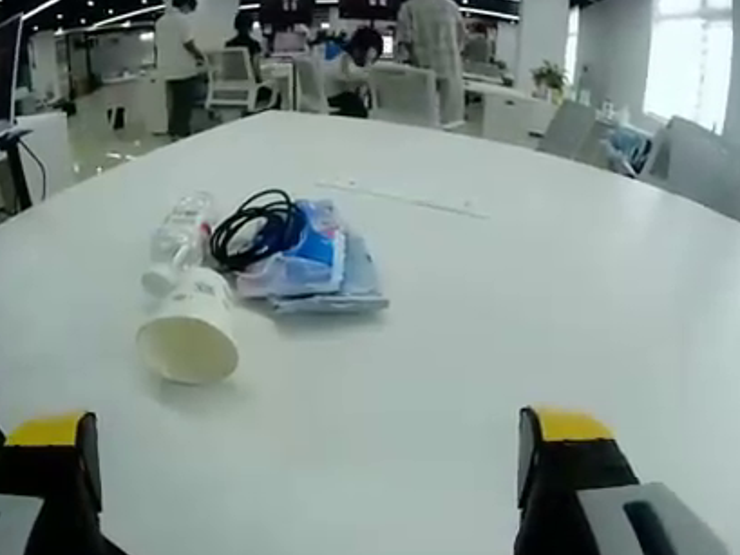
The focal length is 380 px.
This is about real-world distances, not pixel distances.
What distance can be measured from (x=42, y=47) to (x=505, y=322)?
6.685 m

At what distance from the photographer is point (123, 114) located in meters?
3.951

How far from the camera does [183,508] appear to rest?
0.180m

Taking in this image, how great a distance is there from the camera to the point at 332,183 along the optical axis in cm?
63.8

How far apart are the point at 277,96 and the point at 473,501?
11.327 ft

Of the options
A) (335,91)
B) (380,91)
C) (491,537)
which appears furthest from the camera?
(335,91)

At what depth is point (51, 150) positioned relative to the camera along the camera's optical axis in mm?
1439

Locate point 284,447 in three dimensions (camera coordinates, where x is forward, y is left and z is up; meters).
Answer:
(0.233, 0.053, -0.115)

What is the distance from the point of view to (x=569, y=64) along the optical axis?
4.483 m

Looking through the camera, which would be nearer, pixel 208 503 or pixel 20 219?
pixel 208 503

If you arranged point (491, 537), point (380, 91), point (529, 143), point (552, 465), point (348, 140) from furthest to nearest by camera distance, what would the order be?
point (529, 143), point (380, 91), point (348, 140), point (491, 537), point (552, 465)

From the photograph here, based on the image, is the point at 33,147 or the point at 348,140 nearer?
the point at 348,140

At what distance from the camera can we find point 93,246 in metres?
0.402

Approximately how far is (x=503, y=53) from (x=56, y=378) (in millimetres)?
6220

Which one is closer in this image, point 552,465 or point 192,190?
point 552,465

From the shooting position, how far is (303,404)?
267 mm

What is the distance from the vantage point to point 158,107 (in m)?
3.522

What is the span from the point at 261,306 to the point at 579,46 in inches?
250.06

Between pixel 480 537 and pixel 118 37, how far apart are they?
6596 mm

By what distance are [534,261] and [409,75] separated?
1847 millimetres

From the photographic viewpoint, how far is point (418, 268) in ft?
1.437

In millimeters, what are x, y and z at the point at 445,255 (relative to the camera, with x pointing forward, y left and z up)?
(468, -95, 26)

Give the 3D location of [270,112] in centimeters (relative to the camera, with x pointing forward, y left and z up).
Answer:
(116.2, 32.0, 55.2)
